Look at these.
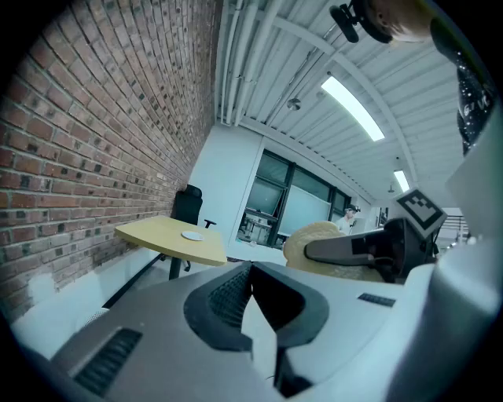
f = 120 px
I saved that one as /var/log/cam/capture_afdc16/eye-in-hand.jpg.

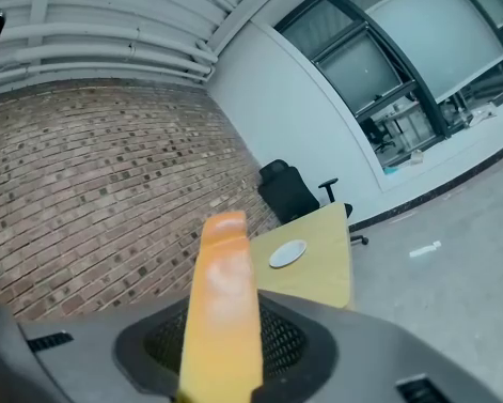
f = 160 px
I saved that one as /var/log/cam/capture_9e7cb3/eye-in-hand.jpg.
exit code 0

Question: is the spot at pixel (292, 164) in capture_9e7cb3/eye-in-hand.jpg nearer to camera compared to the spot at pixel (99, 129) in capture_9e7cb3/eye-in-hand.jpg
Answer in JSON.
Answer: {"value": false}

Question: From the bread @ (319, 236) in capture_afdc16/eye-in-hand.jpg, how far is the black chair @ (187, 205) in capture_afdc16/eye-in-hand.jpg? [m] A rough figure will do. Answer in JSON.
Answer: {"value_m": 2.0}

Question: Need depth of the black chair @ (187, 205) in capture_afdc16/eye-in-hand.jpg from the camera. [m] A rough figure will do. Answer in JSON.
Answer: {"value_m": 1.8}

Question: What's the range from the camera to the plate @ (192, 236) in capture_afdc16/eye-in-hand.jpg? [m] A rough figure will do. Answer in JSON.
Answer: {"value_m": 0.7}

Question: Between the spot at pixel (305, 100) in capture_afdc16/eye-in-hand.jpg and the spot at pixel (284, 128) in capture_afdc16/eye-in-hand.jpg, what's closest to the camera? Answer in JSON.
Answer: {"value": "spot at pixel (305, 100) in capture_afdc16/eye-in-hand.jpg"}

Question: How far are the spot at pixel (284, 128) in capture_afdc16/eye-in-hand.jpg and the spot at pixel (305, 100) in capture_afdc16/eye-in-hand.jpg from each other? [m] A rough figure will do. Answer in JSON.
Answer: {"value_m": 0.9}

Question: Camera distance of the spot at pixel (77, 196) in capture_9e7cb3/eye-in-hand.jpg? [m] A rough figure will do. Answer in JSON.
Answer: {"value_m": 0.5}

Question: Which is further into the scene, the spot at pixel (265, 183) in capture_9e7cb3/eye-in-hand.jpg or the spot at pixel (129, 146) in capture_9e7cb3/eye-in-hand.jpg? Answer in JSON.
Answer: {"value": "spot at pixel (265, 183) in capture_9e7cb3/eye-in-hand.jpg"}

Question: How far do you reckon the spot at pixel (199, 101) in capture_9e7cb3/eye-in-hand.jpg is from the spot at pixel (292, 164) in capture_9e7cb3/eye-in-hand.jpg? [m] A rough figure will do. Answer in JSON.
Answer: {"value_m": 1.4}

